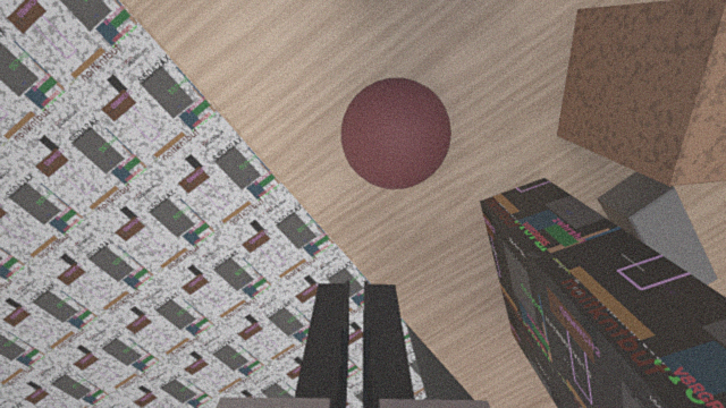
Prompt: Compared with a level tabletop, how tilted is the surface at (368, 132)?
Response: 40°

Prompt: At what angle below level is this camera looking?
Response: 65°

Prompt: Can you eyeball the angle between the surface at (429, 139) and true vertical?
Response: 65°

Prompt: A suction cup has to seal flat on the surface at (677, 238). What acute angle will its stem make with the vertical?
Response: 0°

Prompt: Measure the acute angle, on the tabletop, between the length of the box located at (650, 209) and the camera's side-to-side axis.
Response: 50°

